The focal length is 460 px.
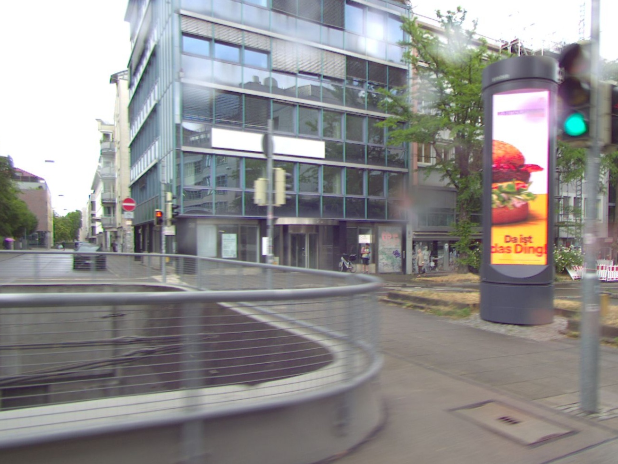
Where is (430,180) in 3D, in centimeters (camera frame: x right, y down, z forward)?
(816, -329, 3090)

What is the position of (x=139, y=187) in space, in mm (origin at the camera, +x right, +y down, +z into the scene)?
(-11658, -2921, 32901)

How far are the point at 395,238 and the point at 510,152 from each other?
67.2 feet

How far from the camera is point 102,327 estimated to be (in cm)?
971

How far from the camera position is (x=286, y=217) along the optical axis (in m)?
24.9

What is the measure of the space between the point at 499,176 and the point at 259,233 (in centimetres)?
1713

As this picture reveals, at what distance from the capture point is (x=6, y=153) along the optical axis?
64291 mm

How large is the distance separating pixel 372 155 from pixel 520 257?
19.9 m

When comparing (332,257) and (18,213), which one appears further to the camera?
(18,213)

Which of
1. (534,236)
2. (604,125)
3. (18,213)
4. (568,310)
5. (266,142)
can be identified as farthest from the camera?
(18,213)

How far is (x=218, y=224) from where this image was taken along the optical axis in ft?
95.4

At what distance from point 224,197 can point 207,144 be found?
2.62 metres

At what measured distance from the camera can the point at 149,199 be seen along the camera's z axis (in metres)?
28.7

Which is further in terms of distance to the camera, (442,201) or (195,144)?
(442,201)

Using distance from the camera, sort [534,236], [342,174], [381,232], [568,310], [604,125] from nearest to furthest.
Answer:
[604,125] < [568,310] < [534,236] < [342,174] < [381,232]

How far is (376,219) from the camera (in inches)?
1136

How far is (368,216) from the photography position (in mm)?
28094

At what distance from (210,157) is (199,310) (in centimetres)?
1676

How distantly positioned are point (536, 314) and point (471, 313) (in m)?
1.35

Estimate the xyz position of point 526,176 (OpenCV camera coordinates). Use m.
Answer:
(4.30, -1.06, 9.06)

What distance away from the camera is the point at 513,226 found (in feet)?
29.8

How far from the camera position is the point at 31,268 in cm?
937

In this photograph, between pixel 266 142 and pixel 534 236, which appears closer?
pixel 534 236
